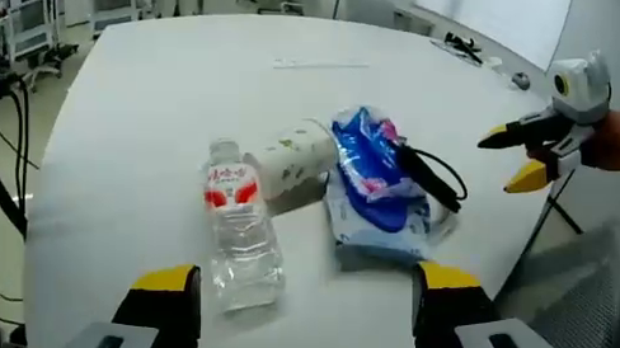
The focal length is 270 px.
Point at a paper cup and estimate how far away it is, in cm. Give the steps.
Pixel: (301, 153)
Edge pixels: (280, 133), (305, 179)
Apparent span = sqrt((305 - 280)**2 + (179 - 133)**2) = 52 px
Actual span ~ 5.2 cm
Distance = focal length * actual span / apparent span = 270 * 5.2 / 52 = 27.0 cm
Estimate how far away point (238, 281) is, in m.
0.17
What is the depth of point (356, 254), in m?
0.24
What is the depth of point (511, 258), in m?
0.26
